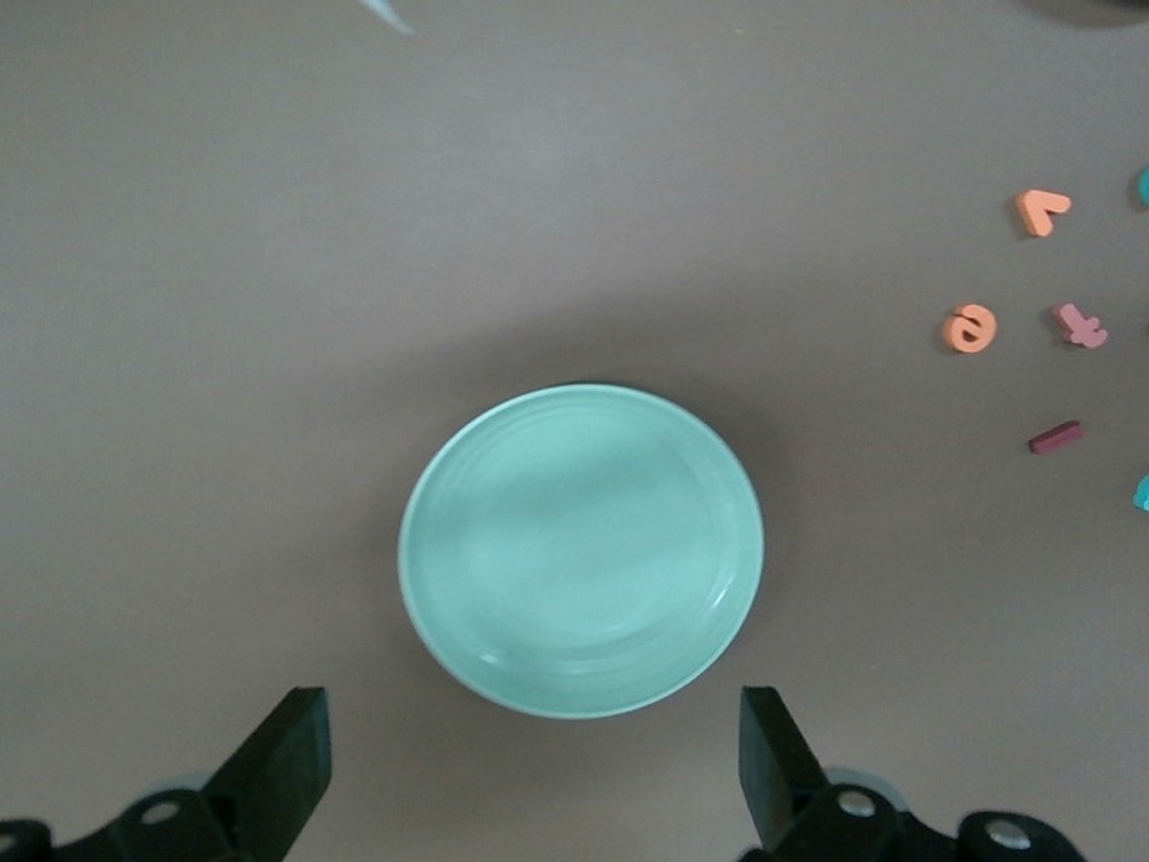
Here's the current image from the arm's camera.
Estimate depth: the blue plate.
15.7 inches
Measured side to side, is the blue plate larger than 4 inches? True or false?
true
